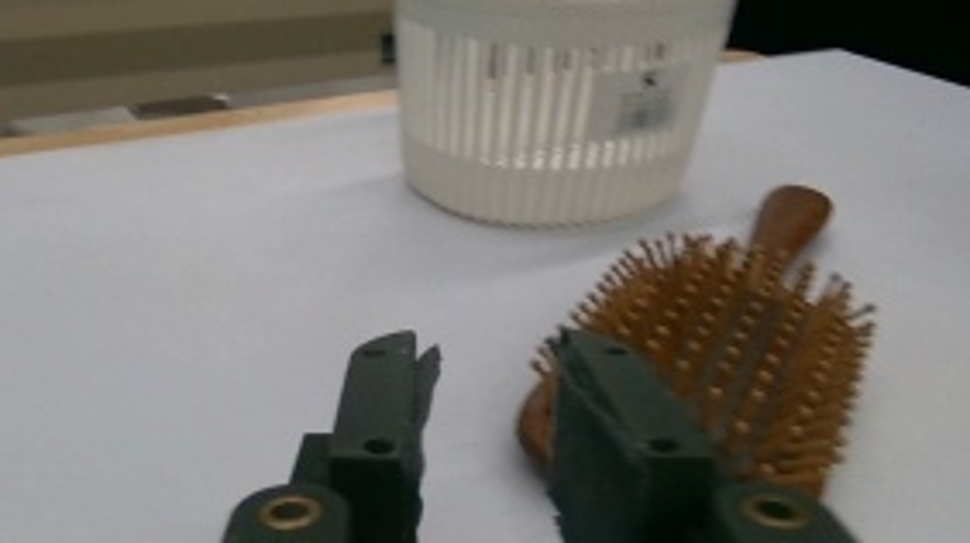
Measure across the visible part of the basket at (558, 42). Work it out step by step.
Real span ≈ 13.8 cm
Edges: (400, 82), (710, 82)
Span in pixels = 710 − 400 = 310 px
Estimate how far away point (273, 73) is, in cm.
149.4
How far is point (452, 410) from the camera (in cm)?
24.0
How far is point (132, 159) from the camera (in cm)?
40.7
